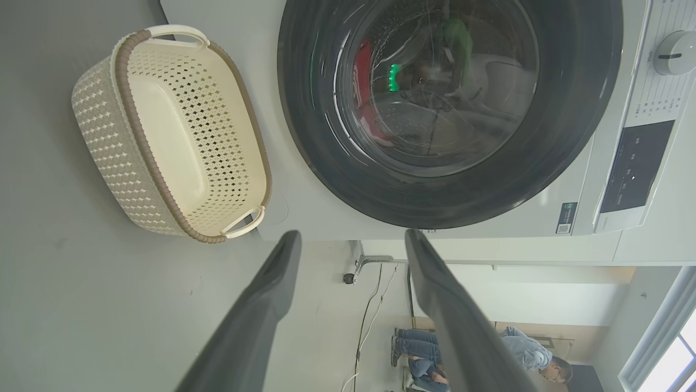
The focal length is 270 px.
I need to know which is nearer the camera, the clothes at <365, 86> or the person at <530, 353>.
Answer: The clothes.
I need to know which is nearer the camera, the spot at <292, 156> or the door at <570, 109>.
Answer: The door at <570, 109>.
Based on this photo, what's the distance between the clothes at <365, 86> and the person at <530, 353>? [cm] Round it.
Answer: 217 cm.
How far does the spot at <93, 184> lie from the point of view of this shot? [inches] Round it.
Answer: 15 in.
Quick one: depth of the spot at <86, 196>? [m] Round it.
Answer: 0.37 m.
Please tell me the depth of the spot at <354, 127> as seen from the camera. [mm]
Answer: 504 mm.
